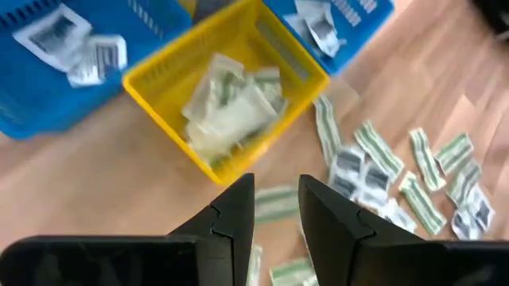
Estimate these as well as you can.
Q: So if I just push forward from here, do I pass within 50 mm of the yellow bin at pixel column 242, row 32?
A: No.
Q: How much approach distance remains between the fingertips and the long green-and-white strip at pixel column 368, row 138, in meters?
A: About 0.215 m.
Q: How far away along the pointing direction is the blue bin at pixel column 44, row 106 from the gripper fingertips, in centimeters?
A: About 11.2 cm.
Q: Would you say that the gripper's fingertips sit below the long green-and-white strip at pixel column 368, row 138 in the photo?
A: Yes.
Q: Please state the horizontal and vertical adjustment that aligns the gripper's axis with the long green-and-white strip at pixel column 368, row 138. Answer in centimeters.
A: Right: 13.3 cm and down: 4.9 cm.
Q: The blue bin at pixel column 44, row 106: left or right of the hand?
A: Left.
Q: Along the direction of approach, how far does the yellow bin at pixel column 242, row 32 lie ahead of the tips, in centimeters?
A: About 20.3 cm.
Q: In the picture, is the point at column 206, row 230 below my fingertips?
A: Yes.
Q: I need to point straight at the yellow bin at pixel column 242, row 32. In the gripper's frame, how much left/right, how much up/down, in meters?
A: Left: 0.025 m and up: 0.074 m.
